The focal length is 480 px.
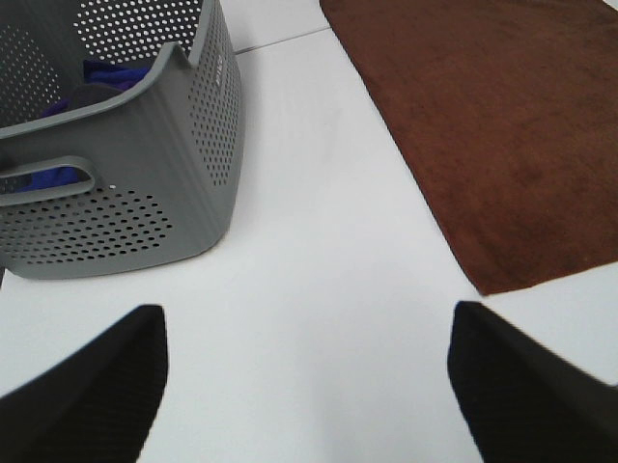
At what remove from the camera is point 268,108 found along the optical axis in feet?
1.993

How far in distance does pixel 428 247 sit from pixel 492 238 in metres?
0.056

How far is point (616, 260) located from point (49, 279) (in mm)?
519

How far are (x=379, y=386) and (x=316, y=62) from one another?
1.478 feet

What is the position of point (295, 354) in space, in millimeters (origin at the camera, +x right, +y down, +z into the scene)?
(-9, 117, 387)

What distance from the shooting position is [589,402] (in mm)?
75

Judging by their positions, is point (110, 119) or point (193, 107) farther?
point (193, 107)

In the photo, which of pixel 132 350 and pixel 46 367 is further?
pixel 46 367

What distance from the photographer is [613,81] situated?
0.527m

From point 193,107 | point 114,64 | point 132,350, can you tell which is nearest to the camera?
point 132,350

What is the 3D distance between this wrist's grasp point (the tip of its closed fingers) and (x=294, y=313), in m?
0.296

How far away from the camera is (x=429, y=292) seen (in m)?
0.403

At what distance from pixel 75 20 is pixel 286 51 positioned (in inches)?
10.91

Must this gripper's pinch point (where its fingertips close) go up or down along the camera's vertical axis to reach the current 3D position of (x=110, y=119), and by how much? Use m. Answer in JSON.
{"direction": "up", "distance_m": 0.093}

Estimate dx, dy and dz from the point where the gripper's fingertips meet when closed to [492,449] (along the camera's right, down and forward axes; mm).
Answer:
(38, 18, -22)

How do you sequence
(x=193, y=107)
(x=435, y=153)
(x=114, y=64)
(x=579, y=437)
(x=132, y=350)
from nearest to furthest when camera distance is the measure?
(x=579, y=437) → (x=132, y=350) → (x=193, y=107) → (x=435, y=153) → (x=114, y=64)

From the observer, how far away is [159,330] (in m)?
0.114

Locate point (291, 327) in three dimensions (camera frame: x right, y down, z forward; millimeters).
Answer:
(-14, 99, 403)

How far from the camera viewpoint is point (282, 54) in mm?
682

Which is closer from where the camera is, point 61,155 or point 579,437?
point 579,437

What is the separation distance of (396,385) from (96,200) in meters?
0.275

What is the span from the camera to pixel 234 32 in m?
0.748

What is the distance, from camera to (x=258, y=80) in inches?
25.65

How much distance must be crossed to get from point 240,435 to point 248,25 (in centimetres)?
60.8

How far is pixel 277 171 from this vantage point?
53.0 cm

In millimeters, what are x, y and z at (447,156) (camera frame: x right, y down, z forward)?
(146, -56, 496)

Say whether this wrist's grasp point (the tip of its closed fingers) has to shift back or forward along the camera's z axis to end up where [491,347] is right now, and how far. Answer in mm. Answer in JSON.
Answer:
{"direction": "back", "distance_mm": 23}
